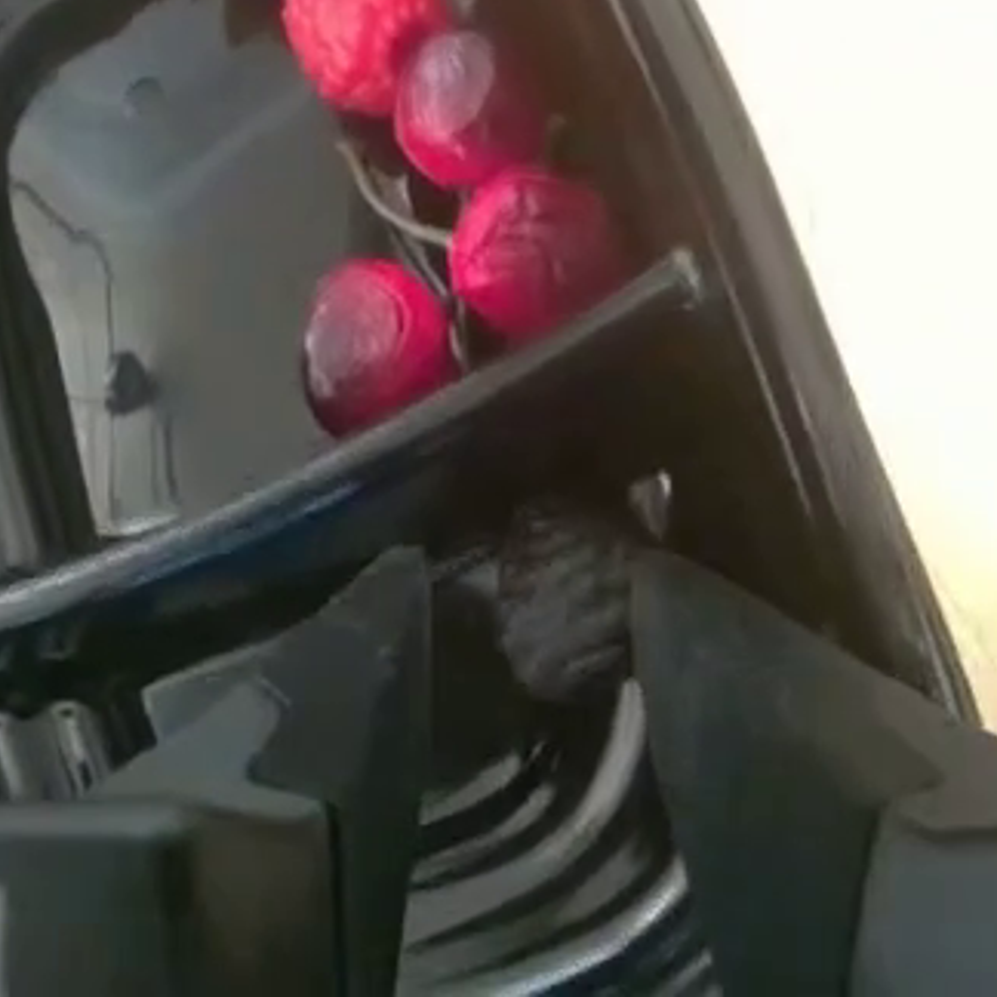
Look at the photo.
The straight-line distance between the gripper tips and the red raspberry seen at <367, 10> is 8.7 centimeters.
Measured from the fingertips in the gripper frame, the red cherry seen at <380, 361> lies 2.0 centimeters left, 1.9 centimeters up and 3.3 centimeters forward.
